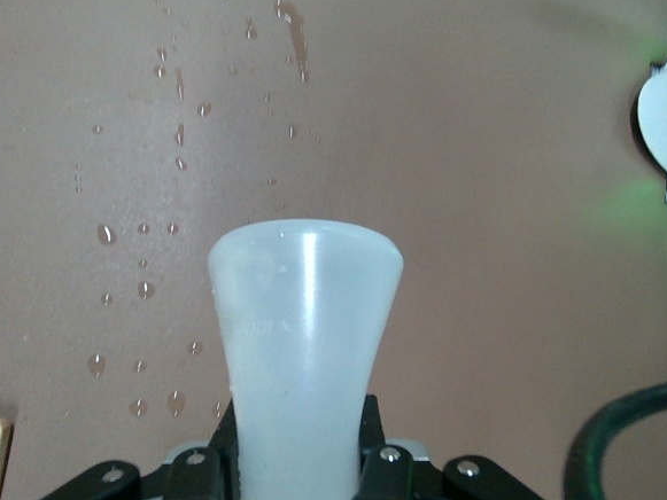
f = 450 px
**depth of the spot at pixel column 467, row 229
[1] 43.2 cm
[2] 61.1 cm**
1

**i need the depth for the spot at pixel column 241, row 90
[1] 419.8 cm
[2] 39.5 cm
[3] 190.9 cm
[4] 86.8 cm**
2

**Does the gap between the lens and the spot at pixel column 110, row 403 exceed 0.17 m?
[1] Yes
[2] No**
1

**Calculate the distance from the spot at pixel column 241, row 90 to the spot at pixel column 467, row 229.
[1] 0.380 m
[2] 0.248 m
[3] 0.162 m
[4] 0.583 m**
2

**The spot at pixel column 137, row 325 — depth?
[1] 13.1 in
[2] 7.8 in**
1

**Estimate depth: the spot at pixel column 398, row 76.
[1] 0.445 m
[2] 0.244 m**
1

